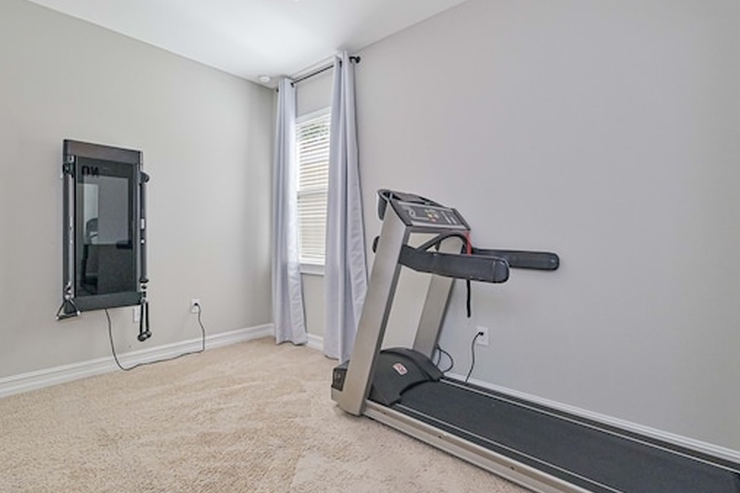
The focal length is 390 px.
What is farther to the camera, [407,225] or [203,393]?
[203,393]

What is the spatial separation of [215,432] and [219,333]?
1746 millimetres

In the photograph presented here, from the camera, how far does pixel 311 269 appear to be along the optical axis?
3.77m

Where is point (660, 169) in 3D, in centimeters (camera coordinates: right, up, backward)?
(146, 39, -206)

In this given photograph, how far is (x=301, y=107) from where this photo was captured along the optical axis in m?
3.86

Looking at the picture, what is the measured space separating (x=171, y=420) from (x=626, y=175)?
287cm

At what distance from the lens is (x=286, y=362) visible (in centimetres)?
324

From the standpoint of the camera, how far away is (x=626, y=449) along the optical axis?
183cm

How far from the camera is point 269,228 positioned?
4162 mm

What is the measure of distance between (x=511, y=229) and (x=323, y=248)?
182cm

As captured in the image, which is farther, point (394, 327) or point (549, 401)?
point (394, 327)

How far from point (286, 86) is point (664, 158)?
312 cm

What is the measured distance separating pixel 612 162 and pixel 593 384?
1223 millimetres

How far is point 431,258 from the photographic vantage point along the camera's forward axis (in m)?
2.05

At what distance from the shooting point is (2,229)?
2.41 meters

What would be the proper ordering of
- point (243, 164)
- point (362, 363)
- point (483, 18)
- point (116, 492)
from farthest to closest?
point (243, 164)
point (483, 18)
point (362, 363)
point (116, 492)

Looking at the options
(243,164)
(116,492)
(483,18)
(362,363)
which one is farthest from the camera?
(243,164)

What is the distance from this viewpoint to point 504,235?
2.56m

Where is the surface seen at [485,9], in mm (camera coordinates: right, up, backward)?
(764, 1594, -2638)

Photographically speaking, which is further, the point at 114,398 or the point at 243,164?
the point at 243,164

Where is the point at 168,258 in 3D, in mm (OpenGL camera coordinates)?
(-1789, -109, -3298)

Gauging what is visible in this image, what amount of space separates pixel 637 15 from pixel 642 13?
0.02 metres

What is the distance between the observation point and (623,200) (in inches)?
84.9
